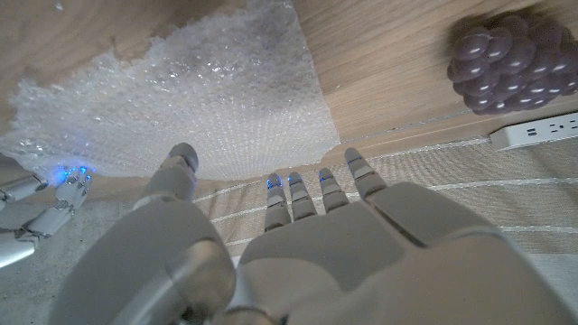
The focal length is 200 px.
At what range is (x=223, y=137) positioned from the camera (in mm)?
311

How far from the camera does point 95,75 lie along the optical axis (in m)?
0.151

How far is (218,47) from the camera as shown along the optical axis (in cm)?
14.2

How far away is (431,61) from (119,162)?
0.483 m

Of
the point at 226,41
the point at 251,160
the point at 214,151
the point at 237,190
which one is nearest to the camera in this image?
the point at 226,41

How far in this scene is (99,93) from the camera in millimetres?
172

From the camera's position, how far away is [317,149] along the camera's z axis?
455 millimetres

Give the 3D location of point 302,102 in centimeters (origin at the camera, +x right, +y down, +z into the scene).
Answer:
(2.0, -7.0, 23.4)

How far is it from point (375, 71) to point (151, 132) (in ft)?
0.889

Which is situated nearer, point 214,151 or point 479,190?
point 214,151

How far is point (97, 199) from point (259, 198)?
63.7 centimetres

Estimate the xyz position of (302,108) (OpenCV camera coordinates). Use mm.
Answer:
(23, -67, 250)

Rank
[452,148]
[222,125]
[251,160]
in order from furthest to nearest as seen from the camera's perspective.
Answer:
[452,148], [251,160], [222,125]

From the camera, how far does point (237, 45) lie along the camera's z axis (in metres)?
0.142

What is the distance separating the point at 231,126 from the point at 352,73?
0.164 m

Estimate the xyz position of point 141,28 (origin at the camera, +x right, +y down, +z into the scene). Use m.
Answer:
(-0.087, -0.078, 0.122)

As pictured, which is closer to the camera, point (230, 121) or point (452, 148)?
point (230, 121)

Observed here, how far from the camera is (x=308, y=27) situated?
137 mm

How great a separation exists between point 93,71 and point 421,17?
239 mm

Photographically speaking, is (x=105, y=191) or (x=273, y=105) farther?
(x=105, y=191)

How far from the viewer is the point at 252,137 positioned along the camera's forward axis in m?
0.327

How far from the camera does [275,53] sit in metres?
0.155

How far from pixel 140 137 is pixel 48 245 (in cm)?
78.0
